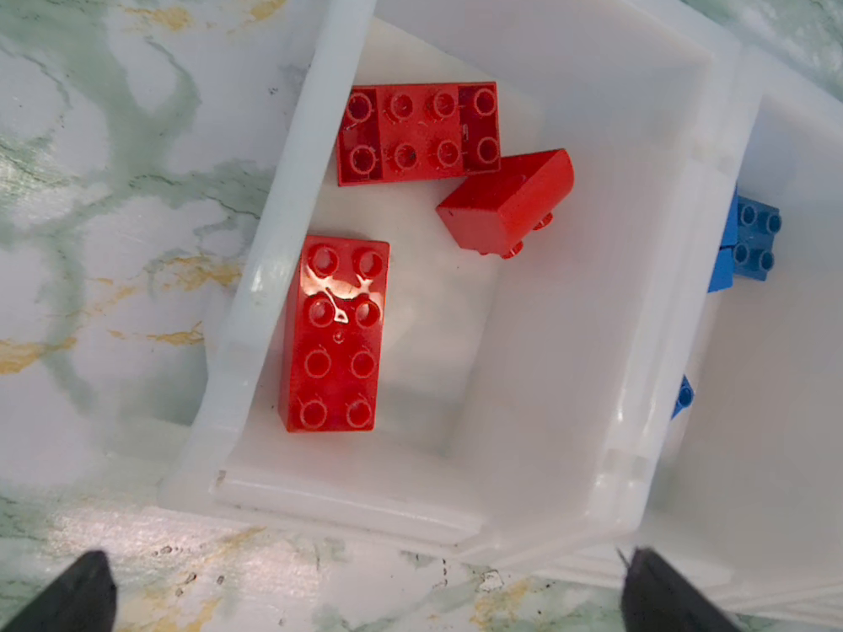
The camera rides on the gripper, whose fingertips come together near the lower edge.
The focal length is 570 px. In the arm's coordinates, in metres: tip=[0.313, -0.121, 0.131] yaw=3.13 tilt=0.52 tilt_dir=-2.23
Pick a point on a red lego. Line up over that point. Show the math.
Red lego: at (339, 289)
Spot straight below the gripper: (248, 386)
Error right in the image ≈ 0.028 m
Error up in the image ≈ 0.035 m
Image right, in the arm's axes = (cos(yaw), sin(yaw)) = (cos(3.13), sin(3.13)) = (-1.000, 0.012)
Image up, in the arm's axes = (-sin(yaw), cos(yaw)) = (-0.012, -1.000)
Move = error right * image right + error up * image up = 0.028 * (-1.000, 0.012) + 0.035 * (-0.012, -1.000) = (-0.028, -0.035) m
Goal = tip + move = (0.313, -0.121) + (-0.028, -0.035) = (0.285, -0.156) m
Length of the move = sqrt((-0.028)^2 + (-0.035)^2) = 0.045 m
Lined up before the move (within 0.02 m)? 0.045 >= 0.02, so no
